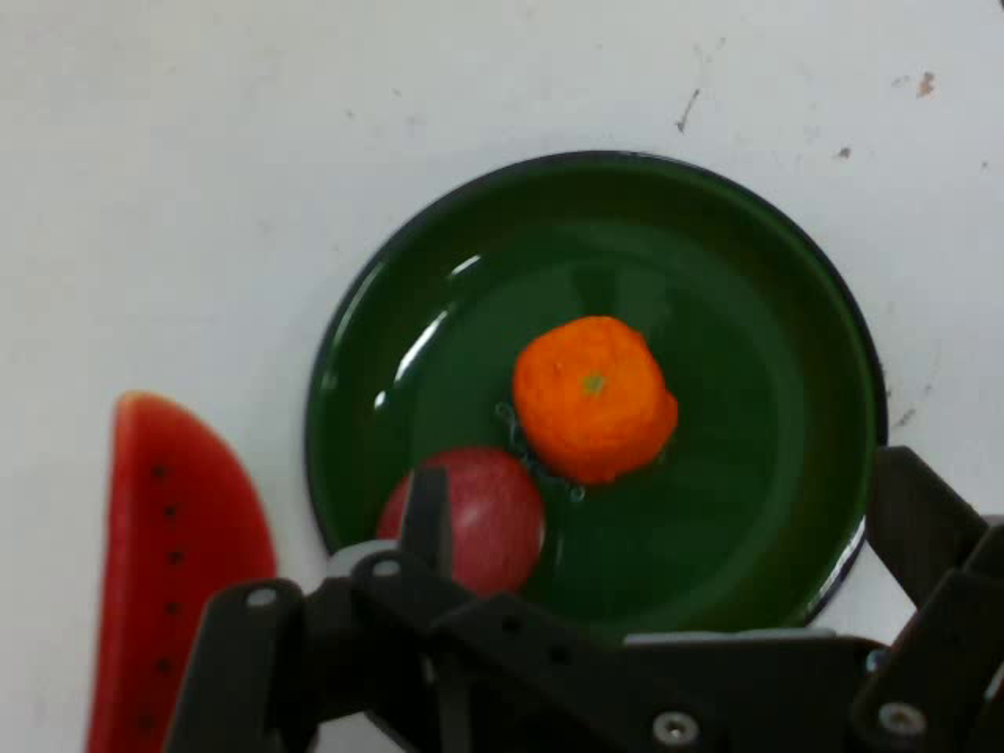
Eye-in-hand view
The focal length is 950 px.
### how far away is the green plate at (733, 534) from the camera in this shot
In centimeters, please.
About 36.6 cm from the camera.

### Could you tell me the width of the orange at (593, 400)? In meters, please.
My estimate is 0.055 m.

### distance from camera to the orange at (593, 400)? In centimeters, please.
About 34.3 cm.

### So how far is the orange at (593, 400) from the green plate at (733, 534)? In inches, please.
About 3.1 in, straight-line.

